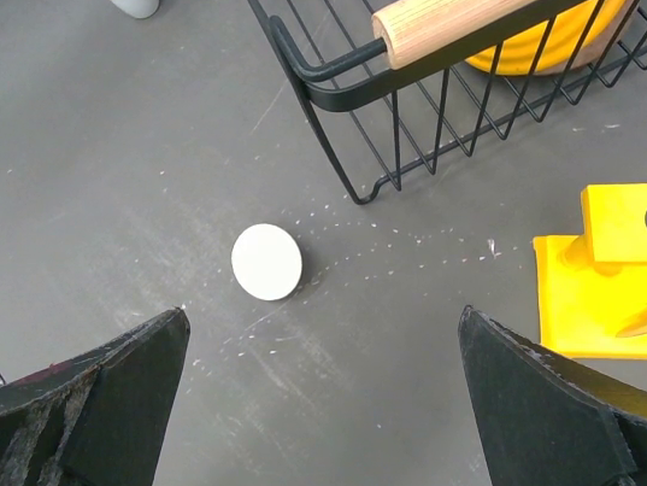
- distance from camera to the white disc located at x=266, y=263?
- 325 mm
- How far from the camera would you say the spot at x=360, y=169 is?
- 350 mm
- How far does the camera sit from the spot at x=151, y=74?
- 412 mm
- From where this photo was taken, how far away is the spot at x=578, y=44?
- 254 mm
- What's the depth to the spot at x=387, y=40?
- 148 mm
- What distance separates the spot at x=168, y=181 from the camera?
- 377 mm
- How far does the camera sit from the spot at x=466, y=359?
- 141 mm
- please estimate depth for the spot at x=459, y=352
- 299 mm
